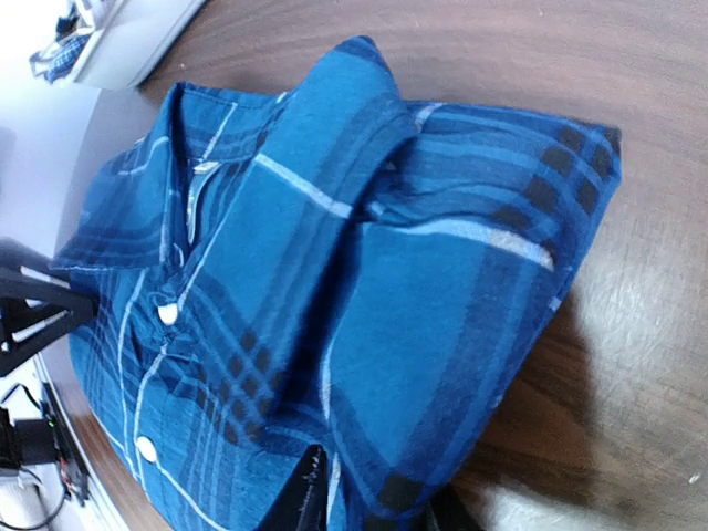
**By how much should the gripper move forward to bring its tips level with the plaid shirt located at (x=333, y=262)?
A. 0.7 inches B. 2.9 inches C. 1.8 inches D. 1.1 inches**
D

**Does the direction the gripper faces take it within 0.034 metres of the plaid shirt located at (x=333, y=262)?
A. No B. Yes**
A

